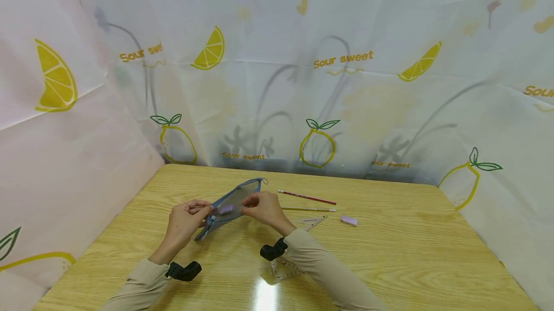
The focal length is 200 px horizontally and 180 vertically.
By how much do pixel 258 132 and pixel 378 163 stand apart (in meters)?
0.48

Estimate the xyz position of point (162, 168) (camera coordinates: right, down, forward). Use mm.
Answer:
(-427, 51, 727)

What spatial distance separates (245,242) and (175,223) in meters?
0.18

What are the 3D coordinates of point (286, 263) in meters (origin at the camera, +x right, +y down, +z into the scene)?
(0.010, 0.276, 0.469)

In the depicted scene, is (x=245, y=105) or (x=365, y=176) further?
(x=365, y=176)

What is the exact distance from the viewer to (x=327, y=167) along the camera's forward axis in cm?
82.2

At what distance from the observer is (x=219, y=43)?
53.9cm

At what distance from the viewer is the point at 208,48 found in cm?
52.7

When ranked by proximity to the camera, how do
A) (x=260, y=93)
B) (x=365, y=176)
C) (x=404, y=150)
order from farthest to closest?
1. (x=365, y=176)
2. (x=404, y=150)
3. (x=260, y=93)

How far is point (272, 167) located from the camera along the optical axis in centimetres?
84.1

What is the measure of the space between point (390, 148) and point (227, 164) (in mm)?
627

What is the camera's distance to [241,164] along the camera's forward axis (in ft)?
2.69

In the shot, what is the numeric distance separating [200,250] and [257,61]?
0.57 metres

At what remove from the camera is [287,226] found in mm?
416

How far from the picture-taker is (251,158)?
0.81 m

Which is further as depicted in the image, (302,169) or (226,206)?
(302,169)

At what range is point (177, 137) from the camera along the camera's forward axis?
0.74 m

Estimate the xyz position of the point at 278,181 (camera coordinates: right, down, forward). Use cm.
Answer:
(-1.3, 9.7, 68.4)

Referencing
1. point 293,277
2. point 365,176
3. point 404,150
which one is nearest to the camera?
point 293,277

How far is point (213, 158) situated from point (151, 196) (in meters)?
0.24

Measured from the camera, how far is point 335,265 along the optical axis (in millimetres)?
342

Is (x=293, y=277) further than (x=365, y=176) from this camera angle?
No

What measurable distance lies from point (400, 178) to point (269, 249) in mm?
669
